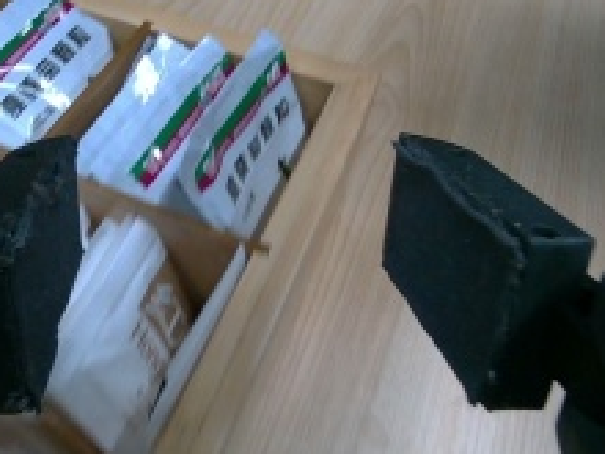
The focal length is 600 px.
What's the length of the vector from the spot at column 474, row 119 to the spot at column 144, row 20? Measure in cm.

It's about 17.1 cm.

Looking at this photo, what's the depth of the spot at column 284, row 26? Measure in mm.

Looks like 329 mm.

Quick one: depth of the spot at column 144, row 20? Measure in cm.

Approximately 19.8 cm.

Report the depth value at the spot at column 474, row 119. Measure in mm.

Close to 302 mm.

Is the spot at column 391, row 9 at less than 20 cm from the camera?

Nope.

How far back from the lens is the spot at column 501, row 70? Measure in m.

That's 0.327 m.

